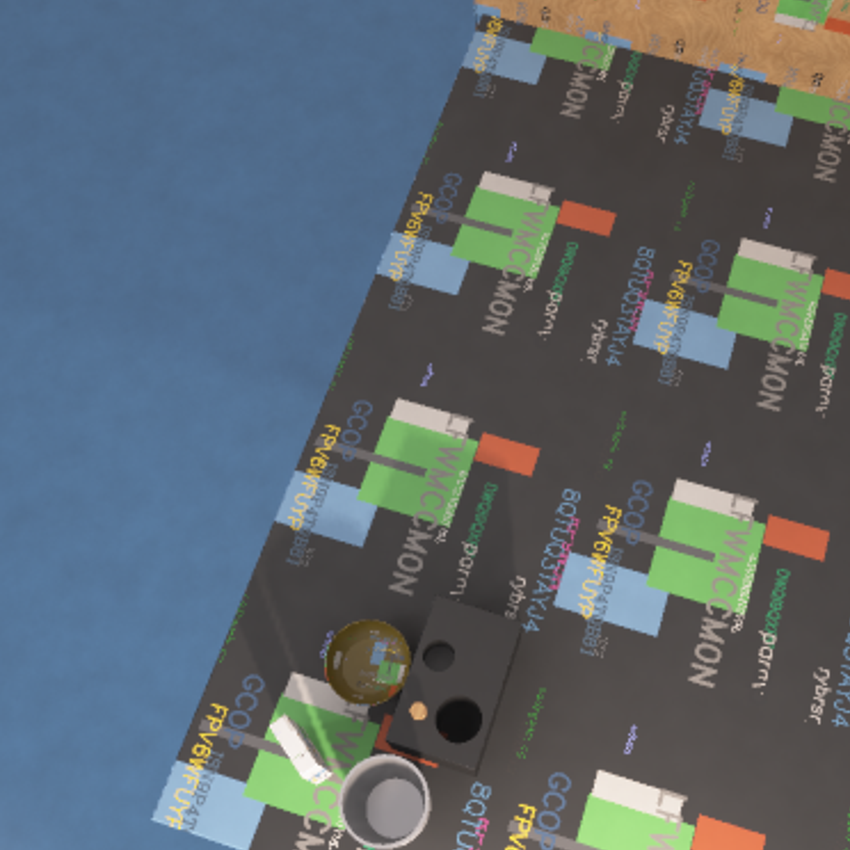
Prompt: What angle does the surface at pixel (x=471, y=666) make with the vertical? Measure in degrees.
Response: 90 degrees

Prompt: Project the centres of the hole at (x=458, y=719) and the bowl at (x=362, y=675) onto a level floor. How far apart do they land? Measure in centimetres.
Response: 10.9 cm

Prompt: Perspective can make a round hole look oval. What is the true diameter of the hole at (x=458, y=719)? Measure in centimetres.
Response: 4.3 cm

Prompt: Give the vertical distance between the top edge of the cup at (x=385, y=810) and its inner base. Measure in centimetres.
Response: 9.9 cm

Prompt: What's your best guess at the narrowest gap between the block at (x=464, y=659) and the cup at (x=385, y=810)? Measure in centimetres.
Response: 1.2 cm

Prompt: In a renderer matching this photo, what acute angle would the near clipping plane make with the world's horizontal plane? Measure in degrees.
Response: 25 degrees

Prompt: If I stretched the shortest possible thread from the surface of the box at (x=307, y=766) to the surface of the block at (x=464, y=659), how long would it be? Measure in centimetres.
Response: 6.0 cm

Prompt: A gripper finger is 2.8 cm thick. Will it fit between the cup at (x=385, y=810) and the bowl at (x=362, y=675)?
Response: yes

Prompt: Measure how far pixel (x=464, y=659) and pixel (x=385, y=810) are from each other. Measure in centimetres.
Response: 16.4 cm

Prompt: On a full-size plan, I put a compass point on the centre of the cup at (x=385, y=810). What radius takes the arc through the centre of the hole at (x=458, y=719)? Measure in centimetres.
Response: 9.5 cm

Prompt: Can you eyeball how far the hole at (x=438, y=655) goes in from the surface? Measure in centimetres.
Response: 2.6 cm

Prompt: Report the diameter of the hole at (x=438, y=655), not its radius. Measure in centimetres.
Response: 3.0 cm

